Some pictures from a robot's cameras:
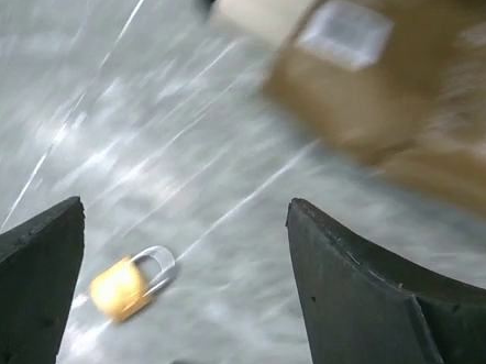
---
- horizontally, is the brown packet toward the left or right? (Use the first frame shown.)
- Right.
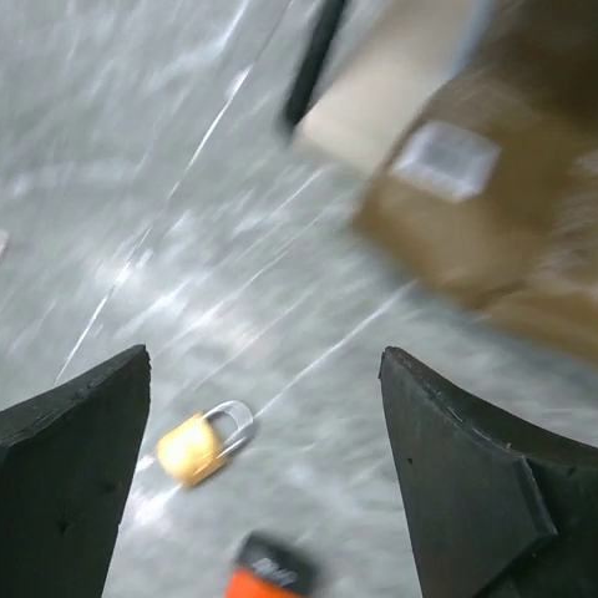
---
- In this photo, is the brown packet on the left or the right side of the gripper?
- Right.
